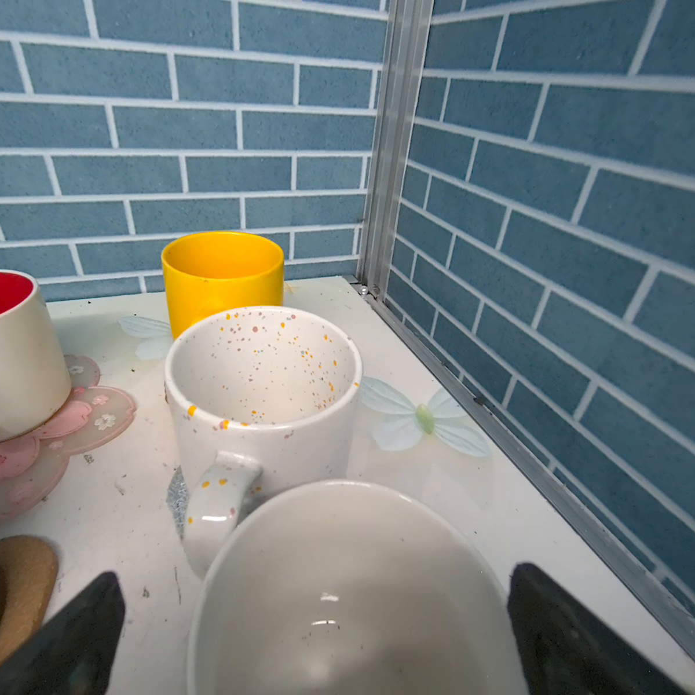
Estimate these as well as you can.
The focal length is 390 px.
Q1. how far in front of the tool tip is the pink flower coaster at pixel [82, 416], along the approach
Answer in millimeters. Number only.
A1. 173

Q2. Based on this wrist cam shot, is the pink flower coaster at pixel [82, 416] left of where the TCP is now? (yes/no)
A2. yes

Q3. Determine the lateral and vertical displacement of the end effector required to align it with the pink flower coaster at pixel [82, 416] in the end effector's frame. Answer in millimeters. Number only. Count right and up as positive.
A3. (-165, -73)

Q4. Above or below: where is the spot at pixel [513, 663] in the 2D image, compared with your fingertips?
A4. below

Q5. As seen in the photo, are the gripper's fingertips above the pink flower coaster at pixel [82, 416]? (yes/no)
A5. no

